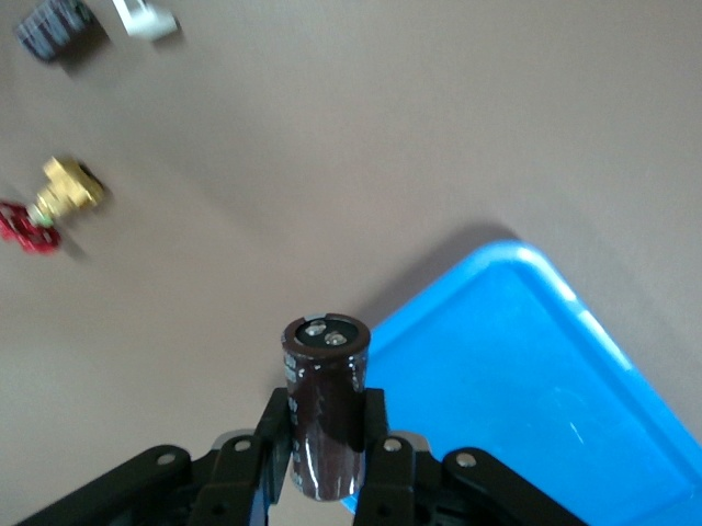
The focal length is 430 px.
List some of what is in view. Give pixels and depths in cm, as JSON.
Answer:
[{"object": "electrolytic capacitor", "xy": [326, 416], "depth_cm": 13.6}]

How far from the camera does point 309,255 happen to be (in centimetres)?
34.1

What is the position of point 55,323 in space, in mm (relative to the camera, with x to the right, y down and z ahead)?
(-273, 51, 385)

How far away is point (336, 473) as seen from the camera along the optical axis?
145 mm

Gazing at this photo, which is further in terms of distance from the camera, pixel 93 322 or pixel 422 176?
pixel 93 322

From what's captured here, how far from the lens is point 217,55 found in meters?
0.305

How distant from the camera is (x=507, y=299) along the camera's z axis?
332mm

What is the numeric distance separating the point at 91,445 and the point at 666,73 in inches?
22.78

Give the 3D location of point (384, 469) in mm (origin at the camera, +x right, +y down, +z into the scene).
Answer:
(7, 50, 106)

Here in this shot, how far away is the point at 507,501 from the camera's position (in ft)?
0.307

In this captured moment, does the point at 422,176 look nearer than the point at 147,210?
Yes

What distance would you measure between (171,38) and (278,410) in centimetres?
28.9

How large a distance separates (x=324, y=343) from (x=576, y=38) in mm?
275

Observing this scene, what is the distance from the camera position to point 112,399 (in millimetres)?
403

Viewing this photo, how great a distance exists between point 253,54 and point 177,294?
7.98 inches

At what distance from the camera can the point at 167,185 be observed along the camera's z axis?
337 millimetres

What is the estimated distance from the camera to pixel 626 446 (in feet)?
1.177

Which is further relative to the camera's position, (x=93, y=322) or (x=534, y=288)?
(x=93, y=322)
